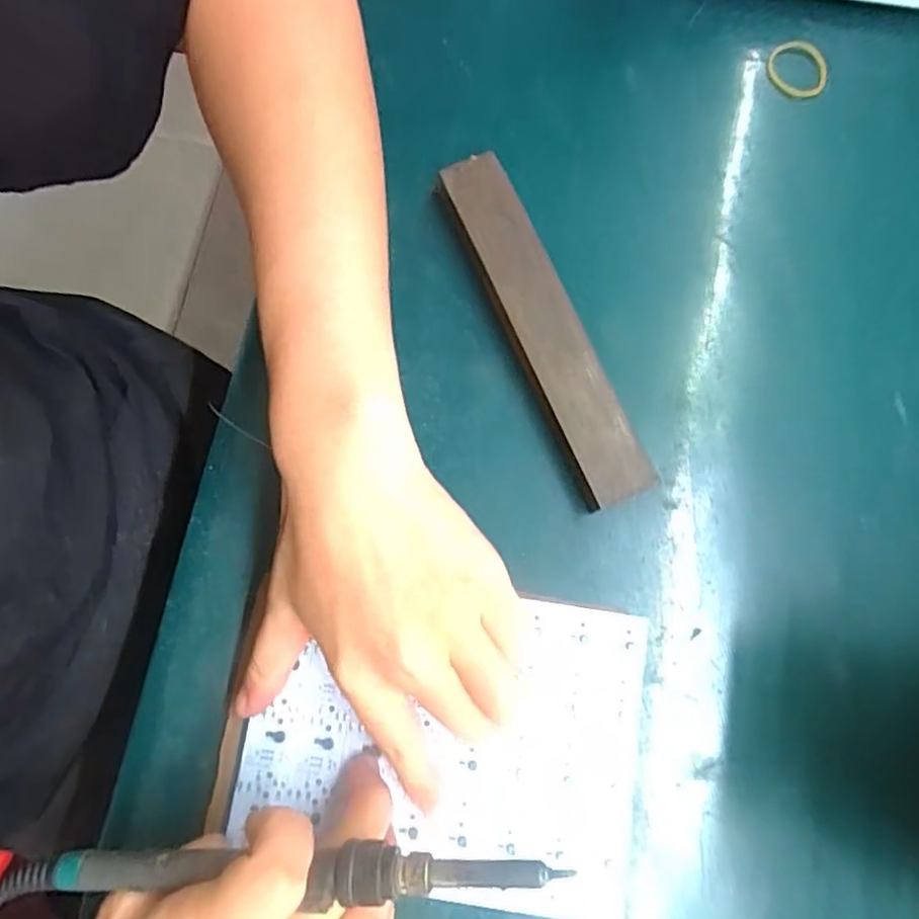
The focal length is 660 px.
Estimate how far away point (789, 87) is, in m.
0.375
